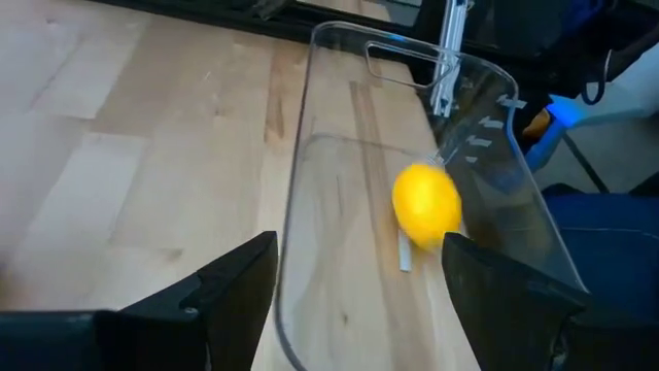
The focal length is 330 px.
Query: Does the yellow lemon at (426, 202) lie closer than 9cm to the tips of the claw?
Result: nope
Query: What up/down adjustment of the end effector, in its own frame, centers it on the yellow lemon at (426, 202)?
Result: 4.2cm down
